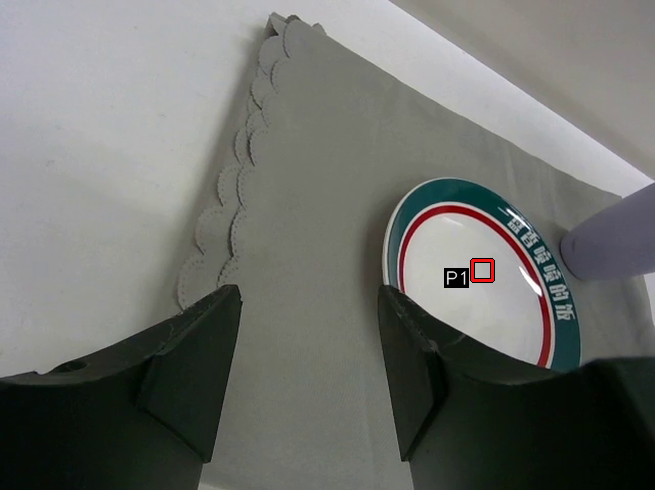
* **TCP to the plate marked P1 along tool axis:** 118 millimetres.
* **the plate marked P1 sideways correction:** Right 135 millimetres.
